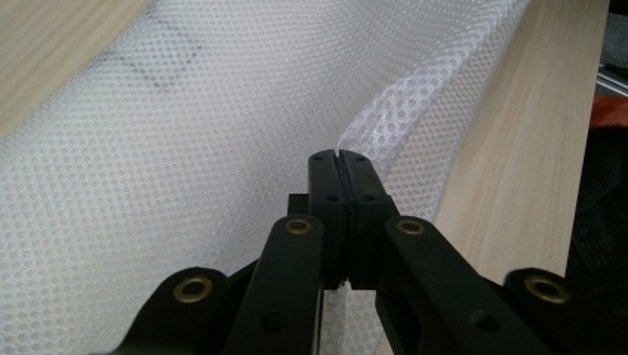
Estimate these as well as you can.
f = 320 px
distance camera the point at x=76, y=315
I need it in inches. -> Depth: 5.4 inches.
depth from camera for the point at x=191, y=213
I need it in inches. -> Roughly 6.1 inches from the viewpoint.
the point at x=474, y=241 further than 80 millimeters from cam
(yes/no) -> Yes
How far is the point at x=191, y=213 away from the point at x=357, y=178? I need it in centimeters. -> Best guess: 9.7 centimeters.
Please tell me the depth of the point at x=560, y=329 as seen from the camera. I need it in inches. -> Roughly 1.9 inches.
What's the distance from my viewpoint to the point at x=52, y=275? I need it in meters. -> It's roughly 0.140 meters from the lens.
